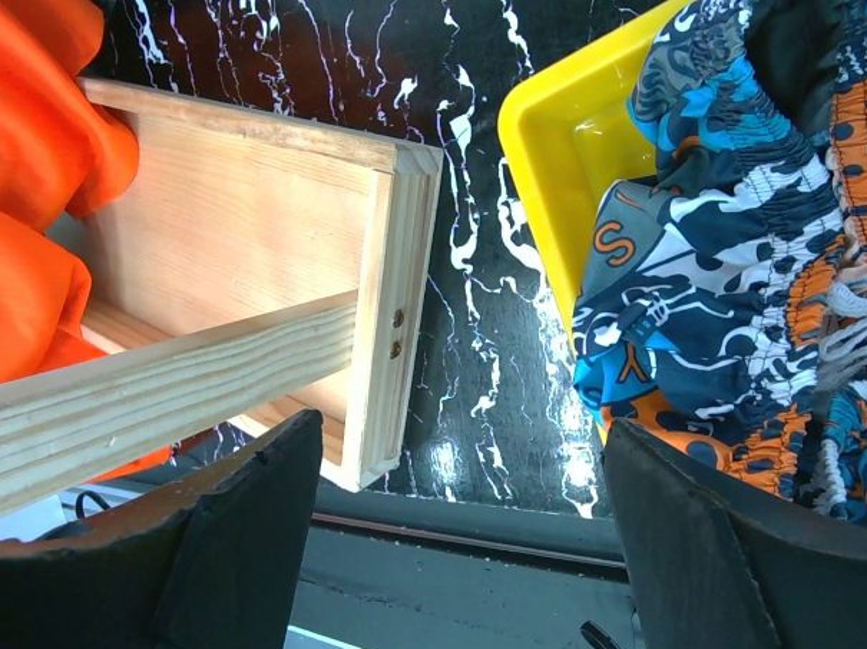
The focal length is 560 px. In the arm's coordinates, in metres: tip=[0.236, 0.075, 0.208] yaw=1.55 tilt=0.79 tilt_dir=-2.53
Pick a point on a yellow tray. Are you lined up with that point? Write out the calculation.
Yellow tray: pixel (571, 142)
Going straight down, the gripper lands at: (597, 335)
Offset right in the picture ~ -0.037 m
Offset up in the picture ~ 0.086 m
Picture right, in the arm's axes = (cos(yaw), sin(yaw)) = (cos(1.55), sin(1.55)) = (0.021, 1.000)
Picture up, in the arm's axes = (-sin(yaw), cos(yaw)) = (-1.000, 0.021)
Move = offset right * picture right + offset up * picture up = -0.037 * (0.021, 1.000) + 0.086 * (-1.000, 0.021) = (-0.087, -0.035) m
Goal = tip + move = (0.236, 0.075) + (-0.087, -0.035) = (0.149, 0.040) m
Length of the move = sqrt((-0.087)**2 + (-0.035)**2) = 0.094 m
Lined up (within 0.02 m)? 0.094 >= 0.02, so no
